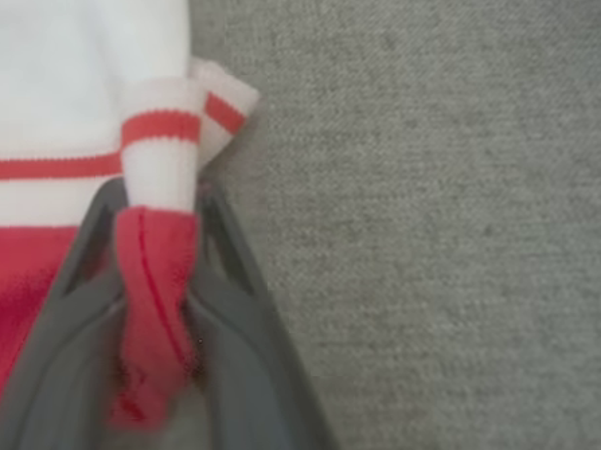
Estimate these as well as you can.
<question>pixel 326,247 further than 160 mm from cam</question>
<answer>No</answer>
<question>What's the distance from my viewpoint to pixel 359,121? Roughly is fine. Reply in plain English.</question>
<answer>Maybe 113 mm.</answer>
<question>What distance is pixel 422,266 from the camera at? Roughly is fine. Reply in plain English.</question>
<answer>Close to 103 mm.</answer>
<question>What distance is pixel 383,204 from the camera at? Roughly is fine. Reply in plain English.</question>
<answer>106 mm, roughly.</answer>
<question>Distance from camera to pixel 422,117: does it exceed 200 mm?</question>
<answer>No</answer>
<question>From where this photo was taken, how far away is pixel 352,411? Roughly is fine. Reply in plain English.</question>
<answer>Estimated at 94 mm.</answer>
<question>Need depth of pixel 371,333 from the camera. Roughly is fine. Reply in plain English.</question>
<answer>The depth is 98 mm.</answer>
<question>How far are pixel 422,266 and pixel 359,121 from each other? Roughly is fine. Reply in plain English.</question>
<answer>Somewhere around 26 mm.</answer>
